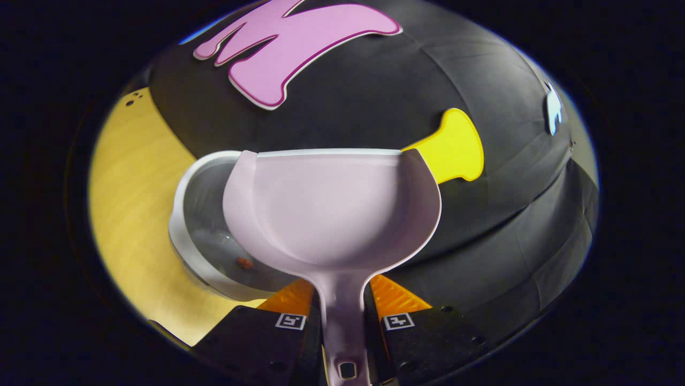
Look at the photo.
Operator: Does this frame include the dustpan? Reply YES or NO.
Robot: YES
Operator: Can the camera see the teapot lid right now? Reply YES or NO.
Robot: NO
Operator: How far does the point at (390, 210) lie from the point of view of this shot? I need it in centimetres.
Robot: 17.0
